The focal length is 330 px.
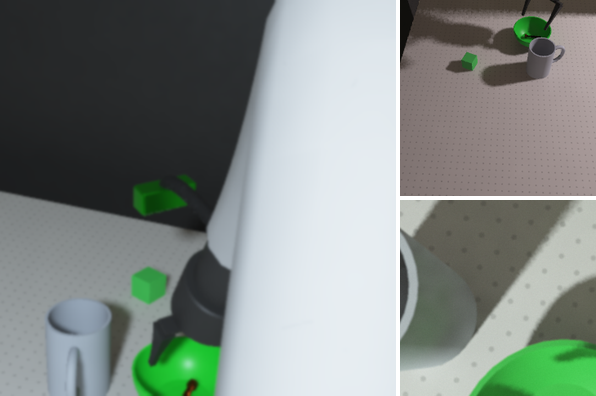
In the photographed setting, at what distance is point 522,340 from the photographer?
20.4cm

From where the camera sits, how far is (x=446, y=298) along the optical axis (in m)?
0.16

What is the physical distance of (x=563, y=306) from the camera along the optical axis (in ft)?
0.67

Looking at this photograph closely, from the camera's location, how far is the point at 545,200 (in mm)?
216

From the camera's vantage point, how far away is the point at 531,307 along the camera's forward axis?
20.6 centimetres

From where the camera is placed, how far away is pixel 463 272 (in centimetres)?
21.7

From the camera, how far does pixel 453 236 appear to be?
0.22m
